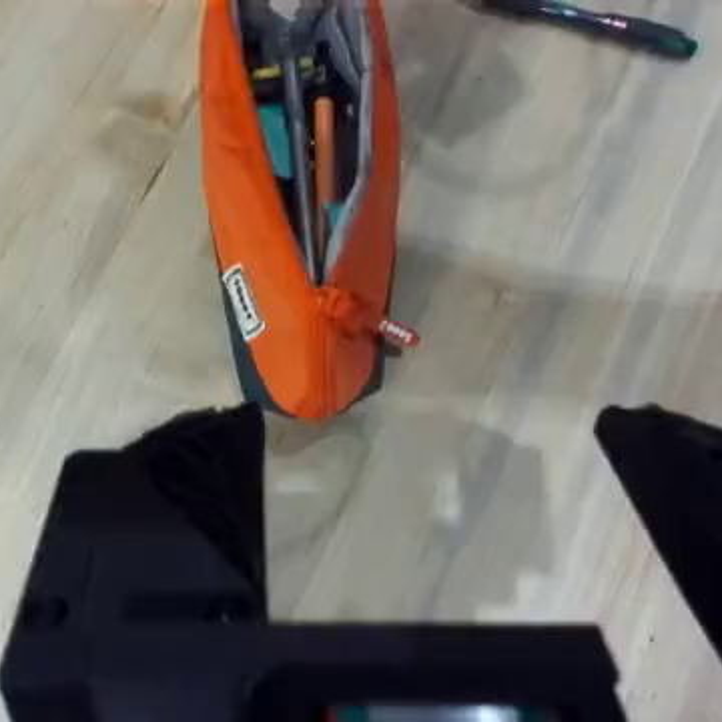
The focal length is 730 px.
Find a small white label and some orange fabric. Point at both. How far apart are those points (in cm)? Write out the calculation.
Small white label: at (235, 279), depth ≈ 36.7 cm
Orange fabric: at (315, 359), depth ≈ 33.7 cm
Difference across the image ≈ 5.6 cm
Depth difference = 36.7 - 33.7 = 3.0 cm
Total distance = √(difference across the image² + depth difference²) = √(5.6² + 3.0²) = 6.4 cm
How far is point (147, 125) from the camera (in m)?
0.44
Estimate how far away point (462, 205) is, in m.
0.43
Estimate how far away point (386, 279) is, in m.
0.37
